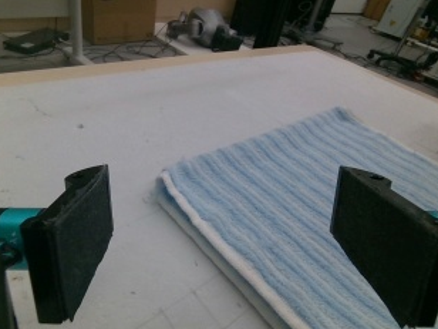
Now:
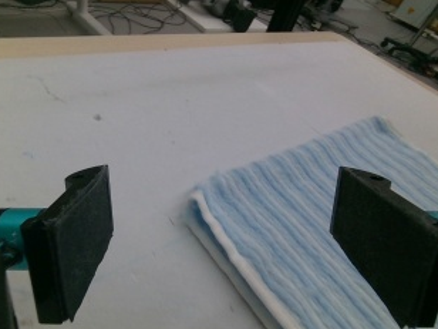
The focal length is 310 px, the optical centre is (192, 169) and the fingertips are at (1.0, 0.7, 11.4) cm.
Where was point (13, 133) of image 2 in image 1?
[7, 142]
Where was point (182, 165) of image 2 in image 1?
[153, 156]
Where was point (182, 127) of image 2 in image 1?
[155, 128]
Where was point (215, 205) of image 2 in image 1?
[181, 184]
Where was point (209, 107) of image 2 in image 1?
[181, 111]
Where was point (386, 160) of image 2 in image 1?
[345, 141]
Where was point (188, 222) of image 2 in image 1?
[158, 200]
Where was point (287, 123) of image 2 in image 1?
[252, 118]
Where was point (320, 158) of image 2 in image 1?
[281, 143]
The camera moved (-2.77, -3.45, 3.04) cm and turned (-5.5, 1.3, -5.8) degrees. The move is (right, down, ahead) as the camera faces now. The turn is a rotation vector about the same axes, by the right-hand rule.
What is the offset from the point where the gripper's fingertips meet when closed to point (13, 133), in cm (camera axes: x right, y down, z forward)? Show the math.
Match in image 1: (7, 142)
Lens distortion: small
With the camera's turn undone = (7, 142) rotated by (5.5, -1.3, 5.8) degrees = (0, 91)
Disparity in y = 91 - 133 = -42 px
Pixels from centre = 91 - 169 = -78 px
Depth = (focal length * move down - pixels from centre * move ahead) / disparity = (310 * (-3.45) - (-78) * 3.04) / (-42) = (-1069.5 - (-237.12)) / (-42) = -832.38 / (-42) = 19.8 cm
Right of the camera = (x - centre x) * depth / focal length = (13 - 192) * 19.8 / 310 = -11.4 cm
Down from the camera = (y - centre y) * depth / focal length = (133 - 169) * 19.8 / 310 = -2.3 cm
Offset = (right, down, depth) - fingertips = (-11.4, -2.3, 19.8) - (1.0, 0.7, 11.4) = (-12.4, -3.0, 8.4) cm
Between the fingers? no
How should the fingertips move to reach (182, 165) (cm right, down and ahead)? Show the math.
Match in image 1: (153, 156)
Lens distortion: small
With the camera's turn undone = (153, 156) rotated by (5.5, -1.3, 5.8) degrees = (148, 122)
Disparity in y = 122 - 165 = -43 px
Pixels from centre = 122 - 169 = -47 px
Depth = (focal length * move down - pixels from centre * move ahead) / disparity = (310 * (-3.45) - (-47) * 3.04) / (-43) = (-1069.5 - (-142.88)) / (-43) = -926.62 / (-43) = 21.5 cm
Right of the camera = (x - centre x) * depth / focal length = (182 - 192) * 21.5 / 310 = -0.7 cm
Down from the camera = (y - centre y) * depth / focal length = (165 - 169) * 21.5 / 310 = -0.3 cm
Offset = (right, down, depth) - fingertips = (-0.7, -0.3, 21.5) - (1.0, 0.7, 11.4) = (-1.7, -1.0, 10.1) cm
Between the fingers? no
